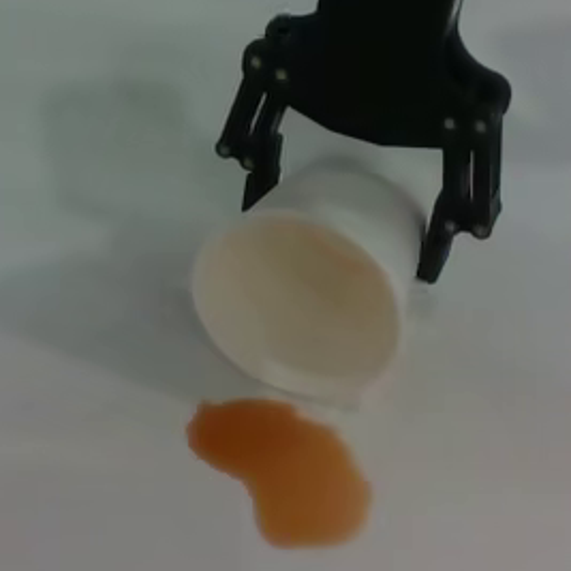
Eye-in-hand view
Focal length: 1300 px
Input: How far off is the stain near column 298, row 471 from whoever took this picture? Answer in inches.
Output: 17in
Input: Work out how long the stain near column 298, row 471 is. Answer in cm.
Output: 6cm
